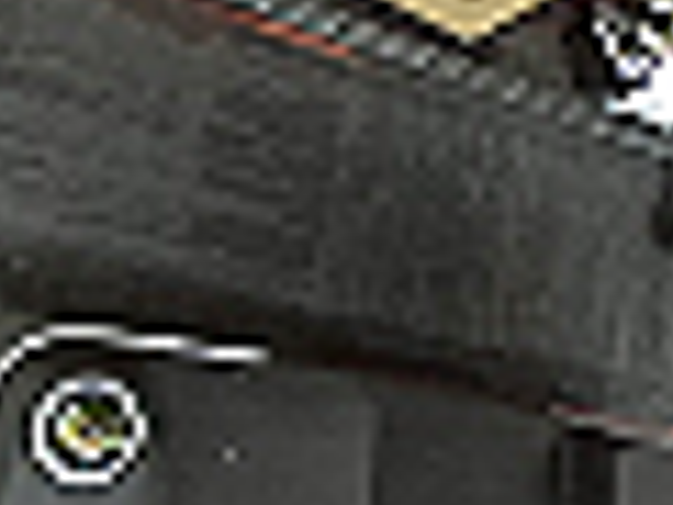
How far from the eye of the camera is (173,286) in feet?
2.856

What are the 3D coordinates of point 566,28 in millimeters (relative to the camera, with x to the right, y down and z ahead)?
(183, -179, 782)

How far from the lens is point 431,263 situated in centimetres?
97.8

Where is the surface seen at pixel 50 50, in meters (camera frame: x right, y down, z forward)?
(-0.229, -0.165, 0.849)

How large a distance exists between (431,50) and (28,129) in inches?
12.93

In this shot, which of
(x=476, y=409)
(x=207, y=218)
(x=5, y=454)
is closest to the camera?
(x=5, y=454)

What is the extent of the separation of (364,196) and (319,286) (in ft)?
0.323

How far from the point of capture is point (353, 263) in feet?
3.093

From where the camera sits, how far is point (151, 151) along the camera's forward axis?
2.872 feet

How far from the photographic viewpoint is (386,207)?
3.166 feet

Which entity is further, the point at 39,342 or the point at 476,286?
the point at 476,286

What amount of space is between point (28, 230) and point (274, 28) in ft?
0.942

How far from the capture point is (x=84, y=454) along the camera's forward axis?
0.540 metres

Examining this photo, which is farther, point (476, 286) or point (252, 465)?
point (476, 286)

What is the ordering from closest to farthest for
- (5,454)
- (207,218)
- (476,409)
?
(5,454) → (476,409) → (207,218)

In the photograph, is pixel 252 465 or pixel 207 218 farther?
pixel 207 218

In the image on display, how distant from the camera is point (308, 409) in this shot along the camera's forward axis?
24.14 inches

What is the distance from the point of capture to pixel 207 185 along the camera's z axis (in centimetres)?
89.2

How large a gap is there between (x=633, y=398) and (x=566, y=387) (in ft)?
0.298

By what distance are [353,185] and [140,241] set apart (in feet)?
0.678

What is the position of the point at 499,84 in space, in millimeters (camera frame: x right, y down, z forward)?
(132, -136, 800)

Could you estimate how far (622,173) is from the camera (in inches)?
43.07

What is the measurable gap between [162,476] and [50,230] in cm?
33.1
